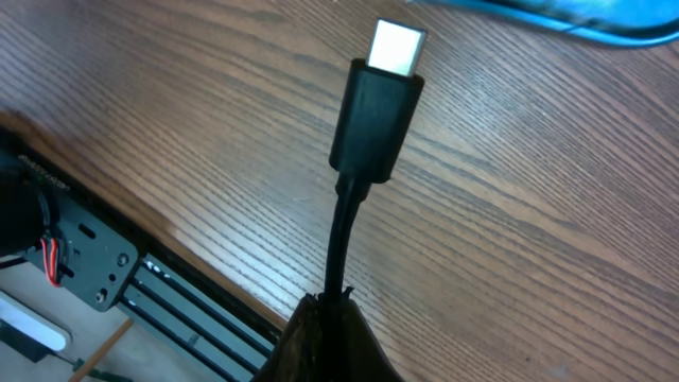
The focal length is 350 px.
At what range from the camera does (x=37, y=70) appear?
277 millimetres

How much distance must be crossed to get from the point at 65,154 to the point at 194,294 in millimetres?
162

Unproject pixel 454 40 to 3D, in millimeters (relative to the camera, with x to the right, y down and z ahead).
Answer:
(80, -100, 230)

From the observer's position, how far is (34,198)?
248 mm

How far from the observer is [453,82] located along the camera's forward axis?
0.23 meters

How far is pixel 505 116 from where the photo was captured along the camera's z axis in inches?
9.20

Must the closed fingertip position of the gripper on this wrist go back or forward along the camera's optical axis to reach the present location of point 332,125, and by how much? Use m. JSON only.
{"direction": "forward", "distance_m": 0.156}

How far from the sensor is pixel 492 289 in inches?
10.00

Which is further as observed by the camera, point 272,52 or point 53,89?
point 53,89

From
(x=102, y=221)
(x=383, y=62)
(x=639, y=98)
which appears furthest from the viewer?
(x=102, y=221)

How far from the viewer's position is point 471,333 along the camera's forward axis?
0.26 meters

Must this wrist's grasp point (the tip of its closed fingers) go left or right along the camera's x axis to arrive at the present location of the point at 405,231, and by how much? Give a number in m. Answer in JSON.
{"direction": "right", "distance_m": 0.052}

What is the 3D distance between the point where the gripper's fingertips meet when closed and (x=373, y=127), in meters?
0.05

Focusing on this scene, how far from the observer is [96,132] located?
0.913 feet

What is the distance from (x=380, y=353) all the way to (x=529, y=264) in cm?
22.8

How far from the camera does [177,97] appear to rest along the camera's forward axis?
26.4cm

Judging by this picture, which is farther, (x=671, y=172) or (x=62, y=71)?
(x=62, y=71)

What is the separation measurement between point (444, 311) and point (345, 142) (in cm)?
22.0

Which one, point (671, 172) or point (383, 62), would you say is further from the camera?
point (671, 172)

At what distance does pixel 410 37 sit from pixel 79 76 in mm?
303

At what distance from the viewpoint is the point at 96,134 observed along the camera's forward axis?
27.9cm

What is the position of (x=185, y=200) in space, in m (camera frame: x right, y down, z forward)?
(-0.122, 0.008, 0.277)

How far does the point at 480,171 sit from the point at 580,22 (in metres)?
0.11

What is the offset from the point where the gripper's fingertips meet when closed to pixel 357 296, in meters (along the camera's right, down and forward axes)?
(0.016, 0.049, 0.174)

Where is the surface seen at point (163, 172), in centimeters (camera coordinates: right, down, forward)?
(-13.9, -1.4, 27.6)

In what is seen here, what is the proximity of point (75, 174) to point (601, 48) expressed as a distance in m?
0.40

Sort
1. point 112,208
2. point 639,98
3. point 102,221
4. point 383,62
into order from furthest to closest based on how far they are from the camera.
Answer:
point 112,208 > point 102,221 > point 639,98 > point 383,62
